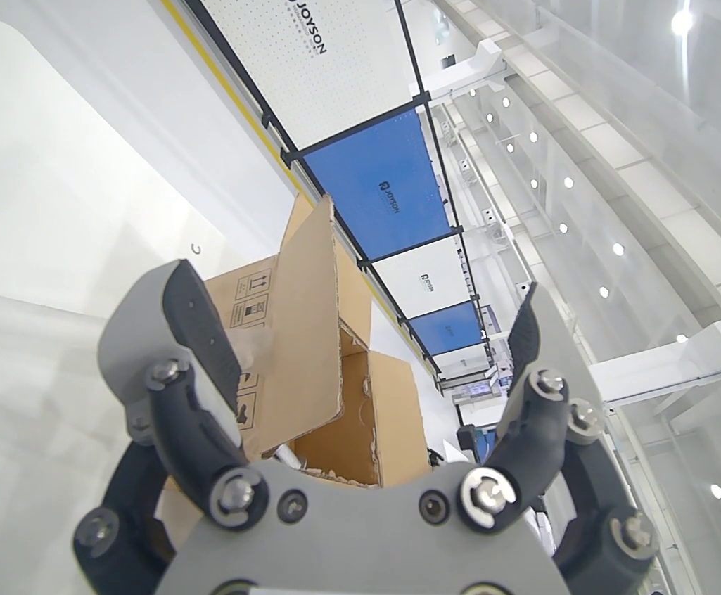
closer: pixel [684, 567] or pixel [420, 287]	pixel [420, 287]
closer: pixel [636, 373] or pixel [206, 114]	pixel [206, 114]
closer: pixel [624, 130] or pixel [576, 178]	pixel [624, 130]
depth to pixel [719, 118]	3.70 m
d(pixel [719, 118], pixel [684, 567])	6.96 m
